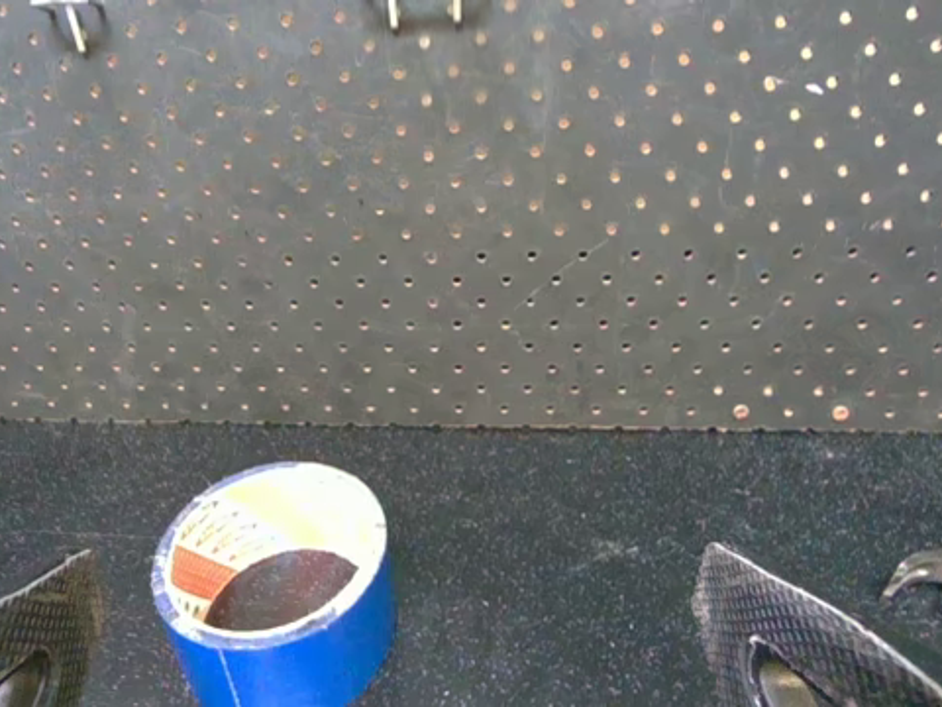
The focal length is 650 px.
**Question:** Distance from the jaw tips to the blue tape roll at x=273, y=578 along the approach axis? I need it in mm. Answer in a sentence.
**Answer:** Looking down the gripper's axis, the fingertips are behind the blue tape roll at x=273, y=578 by 136 millimetres.

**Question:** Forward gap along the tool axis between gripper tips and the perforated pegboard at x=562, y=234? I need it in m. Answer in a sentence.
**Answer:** The approach-axis offset between the TCP and the perforated pegboard at x=562, y=234 is 0.245 metres.

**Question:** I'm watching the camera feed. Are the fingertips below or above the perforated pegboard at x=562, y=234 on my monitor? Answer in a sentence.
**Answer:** In the picture, the fingertips are below the perforated pegboard at x=562, y=234.

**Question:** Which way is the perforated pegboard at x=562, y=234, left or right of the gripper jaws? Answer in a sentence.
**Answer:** The lateral correction needed for the perforated pegboard at x=562, y=234 is to the right.

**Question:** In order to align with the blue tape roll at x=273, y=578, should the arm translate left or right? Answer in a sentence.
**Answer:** From the hand's current position, the blue tape roll at x=273, y=578 is to the left.

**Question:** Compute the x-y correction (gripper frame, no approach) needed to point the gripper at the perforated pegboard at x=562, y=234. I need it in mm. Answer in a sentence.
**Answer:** The in-plane displacement from the gripper axis to the perforated pegboard at x=562, y=234 amounts to 78 millimetres right and 25 millimetres down.

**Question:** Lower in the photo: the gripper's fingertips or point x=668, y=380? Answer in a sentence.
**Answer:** The gripper's fingertips are lower in the photo.

